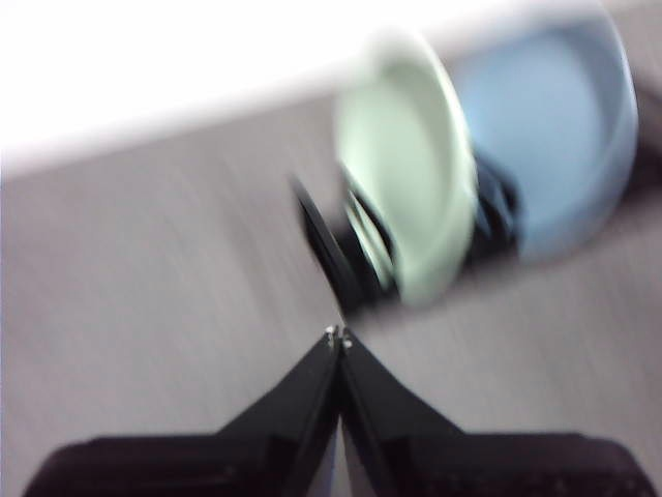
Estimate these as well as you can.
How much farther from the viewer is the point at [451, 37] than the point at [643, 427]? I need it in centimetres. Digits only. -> 49
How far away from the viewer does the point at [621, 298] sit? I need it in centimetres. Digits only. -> 42
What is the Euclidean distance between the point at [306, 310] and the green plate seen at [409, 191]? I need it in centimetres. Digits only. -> 15
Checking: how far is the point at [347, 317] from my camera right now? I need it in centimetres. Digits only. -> 42
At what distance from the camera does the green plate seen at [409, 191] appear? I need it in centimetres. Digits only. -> 44
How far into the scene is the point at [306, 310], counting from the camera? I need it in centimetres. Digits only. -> 46
